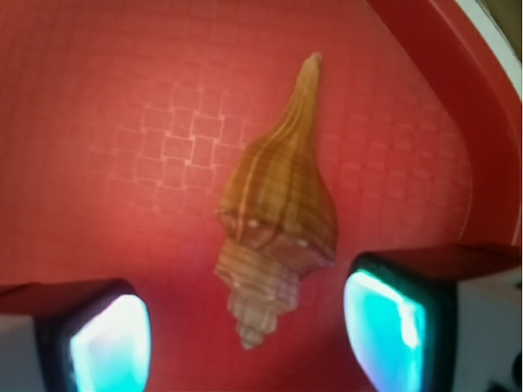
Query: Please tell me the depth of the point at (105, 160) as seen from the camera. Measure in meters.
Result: 0.086 meters, roughly.
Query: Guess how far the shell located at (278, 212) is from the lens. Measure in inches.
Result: Looks like 2.3 inches.
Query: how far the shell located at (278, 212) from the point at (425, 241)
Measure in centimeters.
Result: That's roughly 6.3 centimeters.
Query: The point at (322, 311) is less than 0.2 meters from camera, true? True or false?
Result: true
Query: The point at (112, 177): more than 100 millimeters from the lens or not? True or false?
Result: false
